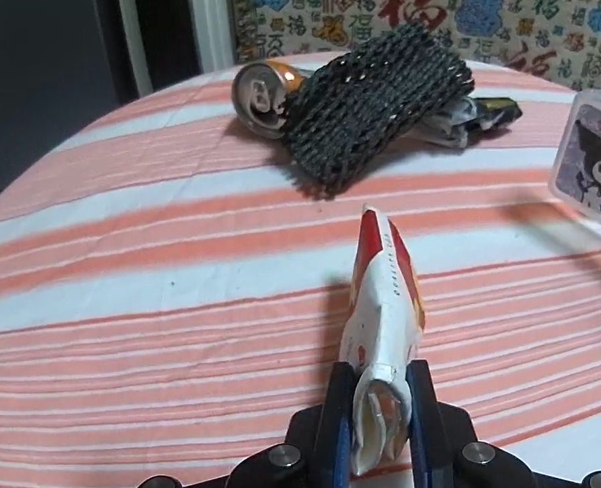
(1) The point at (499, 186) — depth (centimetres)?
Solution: 22.3cm.
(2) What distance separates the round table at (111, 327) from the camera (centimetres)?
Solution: 17.2cm.
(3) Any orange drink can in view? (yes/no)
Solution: Yes.
